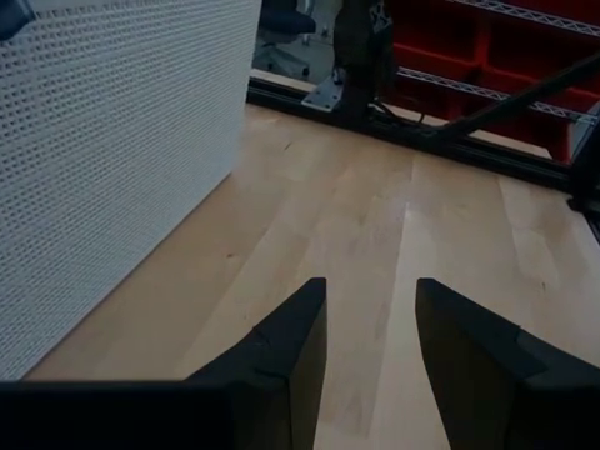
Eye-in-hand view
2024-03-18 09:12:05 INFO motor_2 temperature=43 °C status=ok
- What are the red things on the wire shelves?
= Storage bins
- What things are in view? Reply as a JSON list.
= ["wooden tabletop", "white textured panel", "black gripper fingers", "black metal frame", "red bins", "wire shelving", "office chair"]
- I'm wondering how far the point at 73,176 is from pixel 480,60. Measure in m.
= 1.820
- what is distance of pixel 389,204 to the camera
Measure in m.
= 0.473
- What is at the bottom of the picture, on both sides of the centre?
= Those are the two black fingers of the gripper.
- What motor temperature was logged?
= The logged temperature of motor_2 was 43 °C.
